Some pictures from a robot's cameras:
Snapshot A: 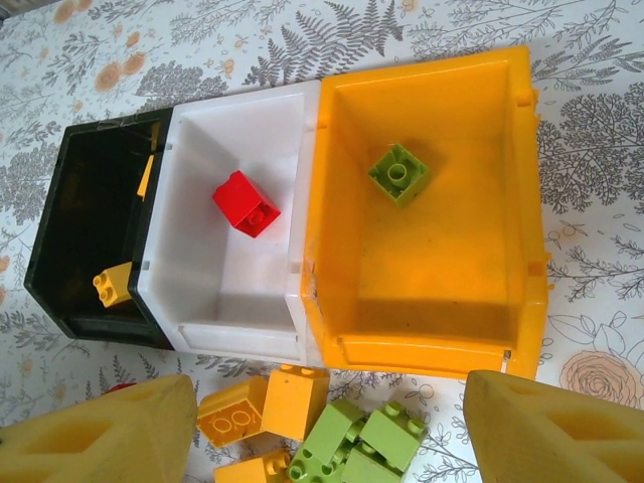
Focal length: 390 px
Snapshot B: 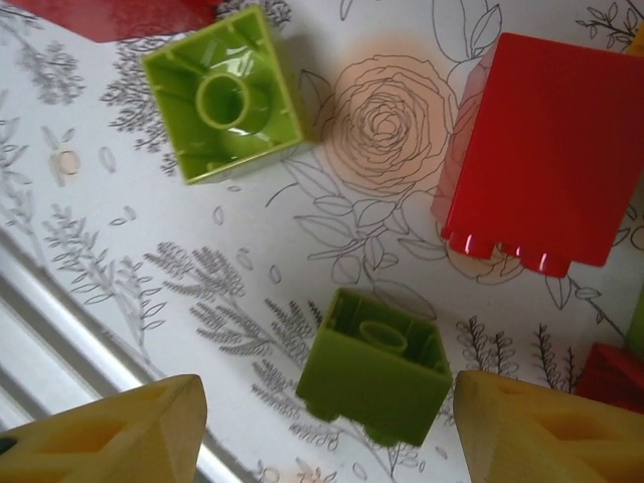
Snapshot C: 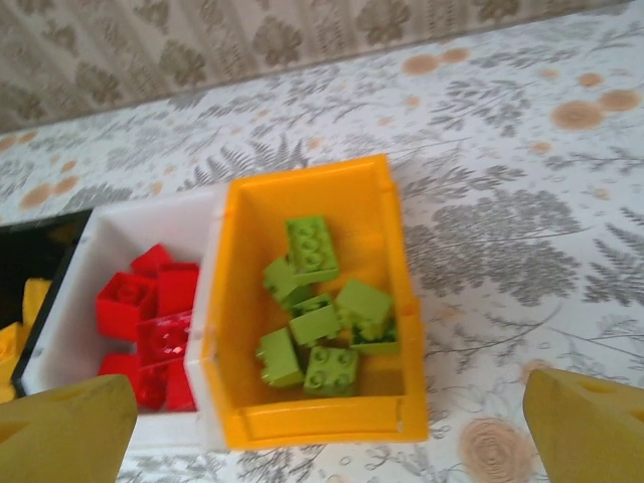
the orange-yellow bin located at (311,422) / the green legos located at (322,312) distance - 71 millimetres
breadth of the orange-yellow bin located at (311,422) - 120 millimetres
